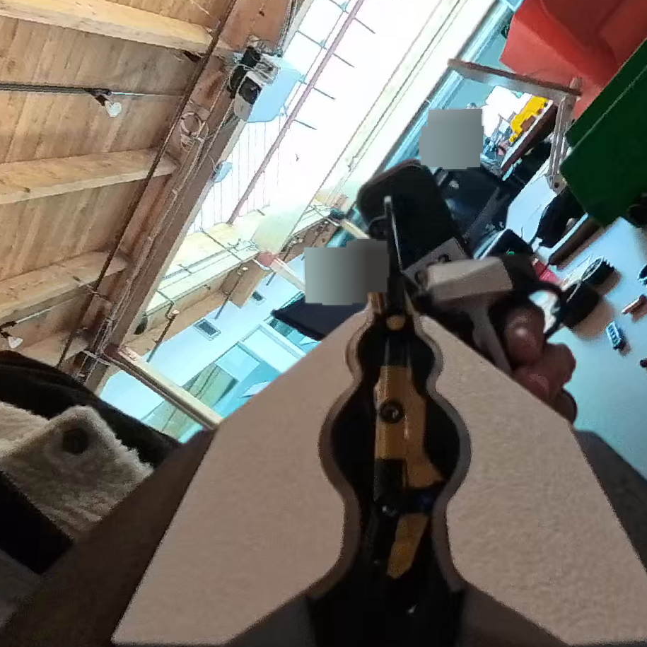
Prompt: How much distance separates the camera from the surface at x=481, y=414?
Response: 3.7 in.

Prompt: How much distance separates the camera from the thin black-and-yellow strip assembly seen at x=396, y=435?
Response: 5.5 in.

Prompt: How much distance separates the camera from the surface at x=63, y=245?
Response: 214.2 in.

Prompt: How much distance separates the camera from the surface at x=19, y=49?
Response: 151.9 in.

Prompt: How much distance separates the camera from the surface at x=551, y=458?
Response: 3.3 in.

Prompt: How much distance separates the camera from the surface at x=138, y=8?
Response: 171.7 in.

